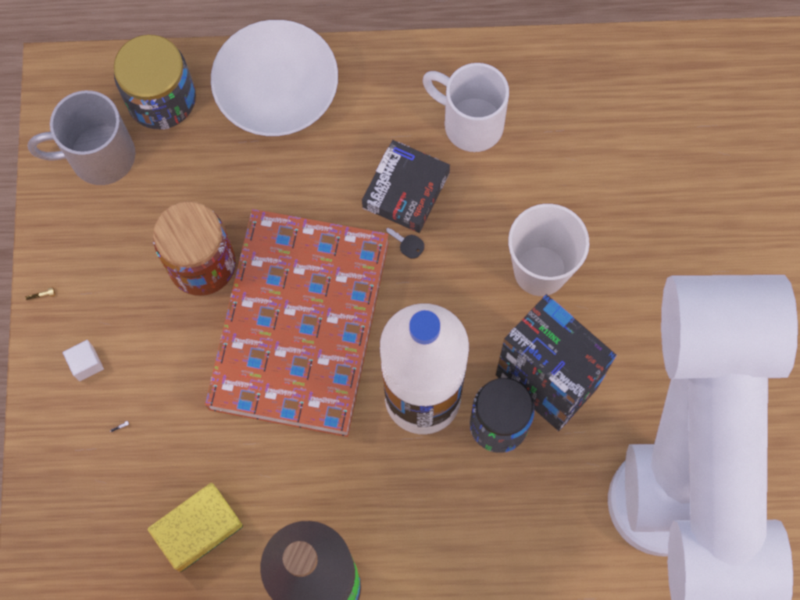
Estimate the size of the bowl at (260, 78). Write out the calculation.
Actual size ≈ 15.3 cm
Edges: (211, 78), (337, 78)
Size in pixels = 337 - 211 = 126 px
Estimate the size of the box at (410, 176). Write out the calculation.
Actual size ≈ 9.0 cm
Edges: (389, 219), (422, 152)
Size in pixels = sqrt((422 - 389)^2 + (219 - 152)^2) = 75 px
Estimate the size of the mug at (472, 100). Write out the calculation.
Actual size ≈ 10.2 cm
Edges: (458, 69), (493, 144)
Size in pixels = sqrt((493 - 458)^2 + (144 - 69)^2) = 83 px
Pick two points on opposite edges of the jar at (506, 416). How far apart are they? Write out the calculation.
Actual size ≈ 6.5 cm
Edges: (472, 405), (530, 424)
Size in pixels = sqrt((530 - 472)^2 + (424 - 405)^2) = 61 px
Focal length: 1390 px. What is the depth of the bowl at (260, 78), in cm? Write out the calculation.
Distance from the camera = focal length * actual size / size in pixels = 1390 * 15.3 / 126 = 168.8 cm
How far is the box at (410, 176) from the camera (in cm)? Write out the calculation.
Distance from the camera = focal length * actual size / size in pixels = 1390 * 9.0 / 75 = 166.8 cm
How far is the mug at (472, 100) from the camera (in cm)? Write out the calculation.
Distance from the camera = focal length * actual size / size in pixels = 1390 * 10.2 / 83 = 170.8 cm
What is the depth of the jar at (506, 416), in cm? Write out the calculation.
Distance from the camera = focal length * actual size / size in pixels = 1390 * 6.5 / 61 = 148.1 cm
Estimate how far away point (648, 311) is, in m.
1.631
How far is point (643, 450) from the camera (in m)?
1.444
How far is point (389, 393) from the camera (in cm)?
147.6
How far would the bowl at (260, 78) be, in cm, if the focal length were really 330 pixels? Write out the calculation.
Distance from the camera = focal length * actual size / size in pixels = 330 * 15.3 / 126 = 40.1 cm
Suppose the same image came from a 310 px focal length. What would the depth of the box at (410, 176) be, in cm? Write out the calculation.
Distance from the camera = focal length * actual size / size in pixels = 310 * 9.0 / 75 = 37.2 cm
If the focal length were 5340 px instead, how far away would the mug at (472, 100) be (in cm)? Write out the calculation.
Distance from the camera = focal length * actual size / size in pixels = 5340 * 10.2 / 83 = 656.2 cm
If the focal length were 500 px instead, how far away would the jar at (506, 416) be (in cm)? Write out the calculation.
Distance from the camera = focal length * actual size / size in pixels = 500 * 6.5 / 61 = 53.3 cm
